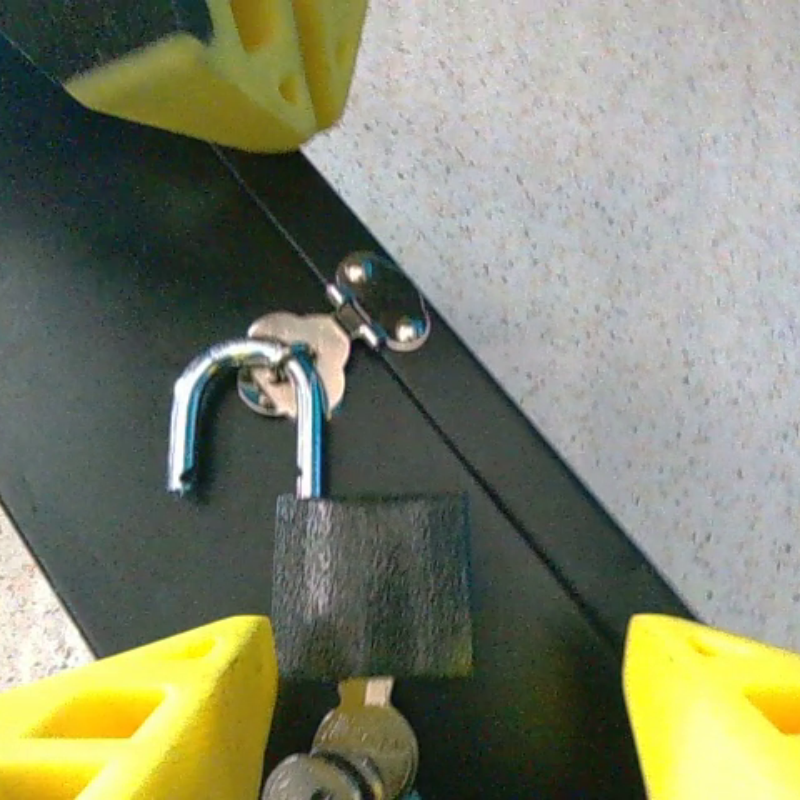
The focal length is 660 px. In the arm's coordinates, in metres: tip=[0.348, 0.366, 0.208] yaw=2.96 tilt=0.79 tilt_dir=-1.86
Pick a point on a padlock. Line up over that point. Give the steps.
Padlock: at (374, 584)
Spot straight below the gripper: (400, 635)
Offset right in the picture: about -0.012 m
Offset up in the picture: about 0.009 m
Picture right, in the arm's axes = (cos(yaw), sin(yaw)) = (cos(2.96), sin(2.96)) = (-0.984, 0.181)
Picture up, in the arm's axes = (-sin(yaw), cos(yaw)) = (-0.181, -0.984)
Move = offset right * picture right + offset up * picture up = -0.012 * (-0.984, 0.181) + 0.009 * (-0.181, -0.984) = (0.010, -0.011) m
New position = tip + move = (0.348, 0.366) + (0.010, -0.011) = (0.358, 0.355) m
Distance to move = sqrt(0.010^2 + (-0.011)^2) = 0.015 m
Lined up already (within 0.02 m)? 0.015 < 0.02, so yes
